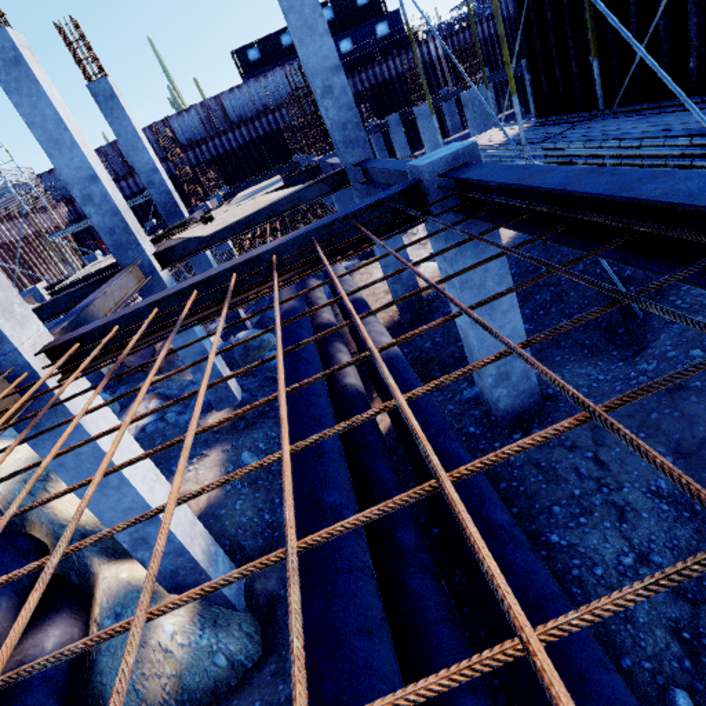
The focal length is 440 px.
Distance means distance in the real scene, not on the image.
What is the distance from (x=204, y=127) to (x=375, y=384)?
3156 centimetres

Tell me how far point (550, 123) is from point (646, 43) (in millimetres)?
2377

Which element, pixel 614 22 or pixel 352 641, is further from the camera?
pixel 614 22

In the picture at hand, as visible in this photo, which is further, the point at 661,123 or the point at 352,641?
the point at 661,123

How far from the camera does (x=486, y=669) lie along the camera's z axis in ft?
2.80

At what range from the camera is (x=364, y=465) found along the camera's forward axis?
17.3 ft

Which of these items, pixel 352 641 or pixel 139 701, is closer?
pixel 352 641

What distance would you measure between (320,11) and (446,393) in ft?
23.5

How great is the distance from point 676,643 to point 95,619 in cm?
670

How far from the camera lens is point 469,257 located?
4.82m

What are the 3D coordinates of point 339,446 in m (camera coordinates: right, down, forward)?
(-0.15, 1.07, 5.11)

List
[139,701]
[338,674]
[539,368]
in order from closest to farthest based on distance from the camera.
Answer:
[539,368], [338,674], [139,701]

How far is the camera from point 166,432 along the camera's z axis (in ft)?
36.4

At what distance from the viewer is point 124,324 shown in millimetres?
4740

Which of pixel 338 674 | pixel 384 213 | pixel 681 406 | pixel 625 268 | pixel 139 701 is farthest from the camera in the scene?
pixel 625 268

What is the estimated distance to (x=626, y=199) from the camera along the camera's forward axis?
2.08 m

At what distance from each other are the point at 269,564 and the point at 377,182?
7.69 metres

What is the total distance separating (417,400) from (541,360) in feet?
8.02

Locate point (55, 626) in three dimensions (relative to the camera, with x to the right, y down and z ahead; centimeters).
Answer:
(-392, 361, 593)

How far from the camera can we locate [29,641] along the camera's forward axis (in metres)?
5.71

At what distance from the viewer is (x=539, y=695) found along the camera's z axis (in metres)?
2.91

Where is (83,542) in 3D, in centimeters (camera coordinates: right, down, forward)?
(-102, 72, 169)

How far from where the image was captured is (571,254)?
789 cm
